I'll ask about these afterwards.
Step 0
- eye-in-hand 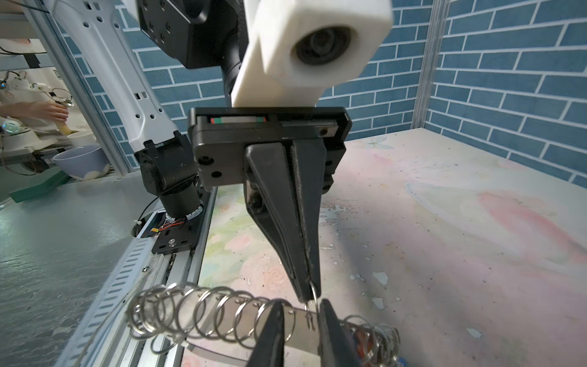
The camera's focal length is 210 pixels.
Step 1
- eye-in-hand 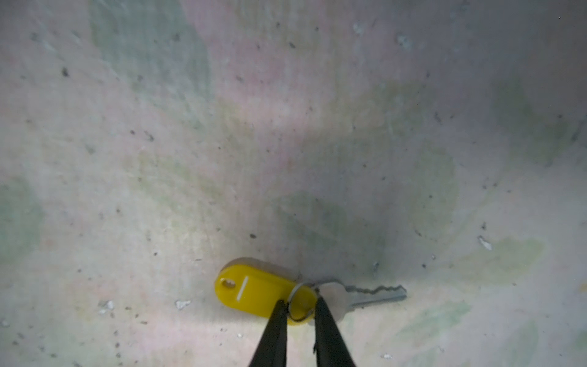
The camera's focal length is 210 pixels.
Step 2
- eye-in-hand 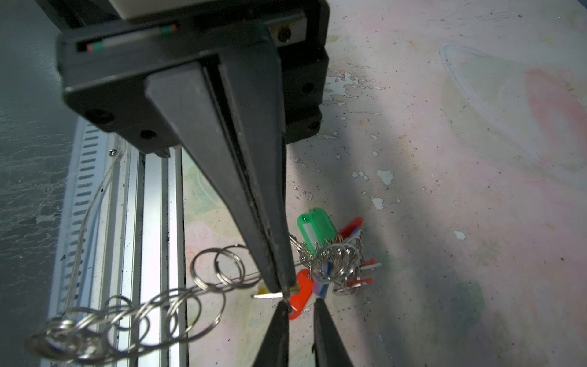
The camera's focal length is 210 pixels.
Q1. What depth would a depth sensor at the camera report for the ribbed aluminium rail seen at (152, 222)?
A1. roughly 24.1 centimetres

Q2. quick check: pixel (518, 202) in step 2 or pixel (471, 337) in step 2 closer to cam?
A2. pixel (471, 337) in step 2

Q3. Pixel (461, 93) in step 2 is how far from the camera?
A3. roughly 30.0 centimetres

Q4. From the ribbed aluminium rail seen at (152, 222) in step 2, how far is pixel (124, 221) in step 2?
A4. roughly 3.2 centimetres

